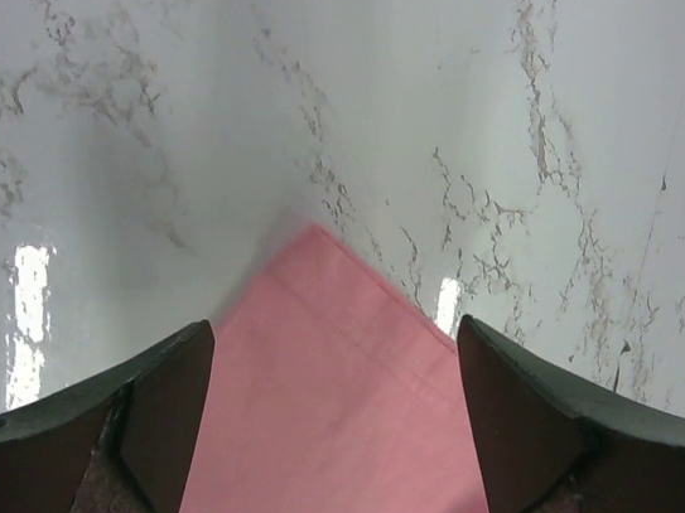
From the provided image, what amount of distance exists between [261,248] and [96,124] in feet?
0.21

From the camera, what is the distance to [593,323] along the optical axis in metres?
0.24

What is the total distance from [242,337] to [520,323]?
0.411 ft

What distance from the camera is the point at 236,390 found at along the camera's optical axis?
18.0 cm

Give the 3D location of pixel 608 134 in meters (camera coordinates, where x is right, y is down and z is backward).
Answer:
(0.119, -0.055, -0.222)

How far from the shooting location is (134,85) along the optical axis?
151 millimetres

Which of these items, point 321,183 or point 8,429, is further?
point 321,183

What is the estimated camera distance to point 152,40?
5.94 inches

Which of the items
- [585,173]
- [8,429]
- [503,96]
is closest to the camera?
[8,429]

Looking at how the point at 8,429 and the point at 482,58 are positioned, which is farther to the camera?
the point at 482,58

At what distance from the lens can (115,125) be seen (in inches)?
5.95

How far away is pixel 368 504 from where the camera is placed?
21.1 cm

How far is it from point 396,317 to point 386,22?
0.361 feet

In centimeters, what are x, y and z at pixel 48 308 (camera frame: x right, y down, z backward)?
(-9.2, 1.6, -15.3)

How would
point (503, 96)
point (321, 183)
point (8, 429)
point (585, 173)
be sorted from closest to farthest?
point (8, 429)
point (321, 183)
point (503, 96)
point (585, 173)

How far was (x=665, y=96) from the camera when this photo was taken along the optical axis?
0.756 ft

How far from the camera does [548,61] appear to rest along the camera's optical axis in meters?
0.20

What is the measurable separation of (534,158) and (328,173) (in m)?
0.09

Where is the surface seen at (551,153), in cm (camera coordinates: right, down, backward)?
(9.0, -4.4, -21.3)

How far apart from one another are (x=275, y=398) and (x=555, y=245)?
0.459 feet

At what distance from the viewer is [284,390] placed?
18.7 centimetres

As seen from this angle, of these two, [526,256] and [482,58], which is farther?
[526,256]

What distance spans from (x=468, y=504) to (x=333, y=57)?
20.7 cm
